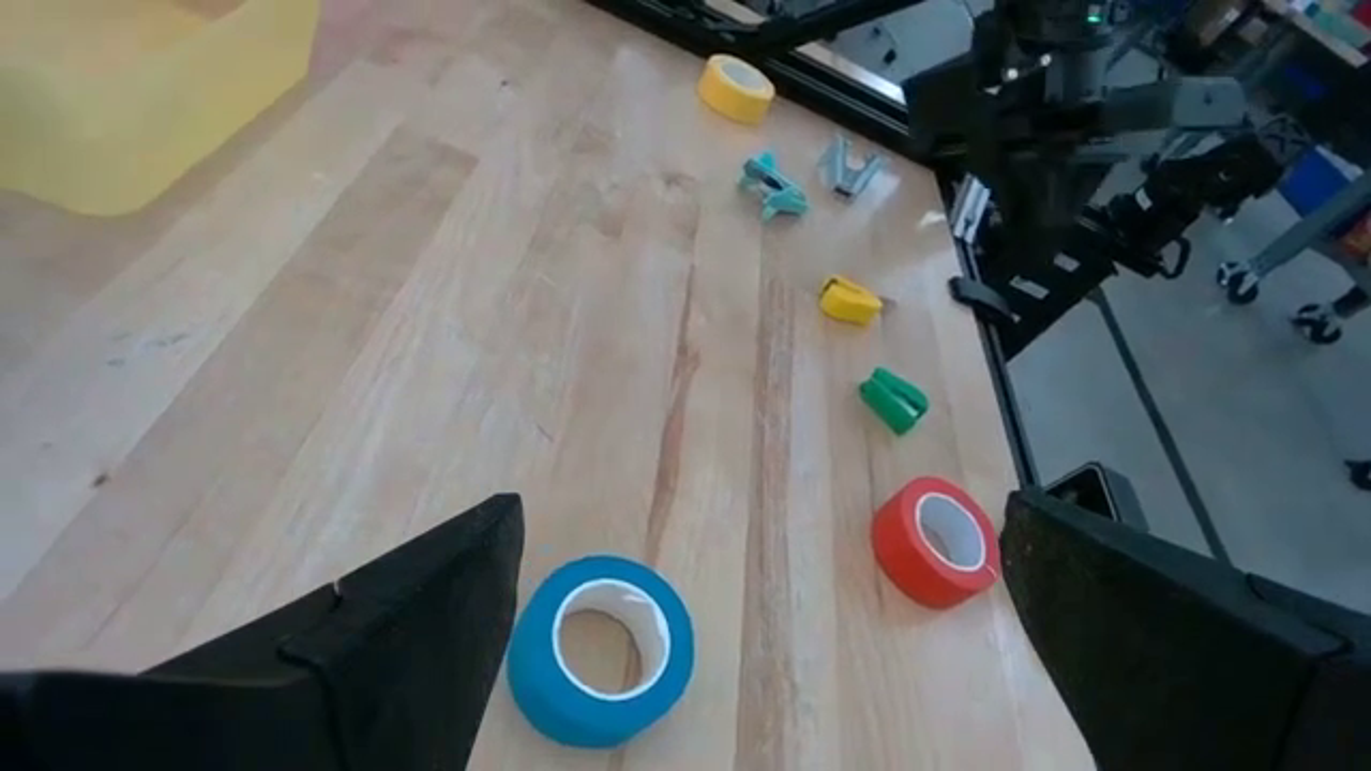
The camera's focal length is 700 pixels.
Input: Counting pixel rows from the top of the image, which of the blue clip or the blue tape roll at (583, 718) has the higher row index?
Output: the blue tape roll
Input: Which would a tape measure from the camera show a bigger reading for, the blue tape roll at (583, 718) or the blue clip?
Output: the blue clip
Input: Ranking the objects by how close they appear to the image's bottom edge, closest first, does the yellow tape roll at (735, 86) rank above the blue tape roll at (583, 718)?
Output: no
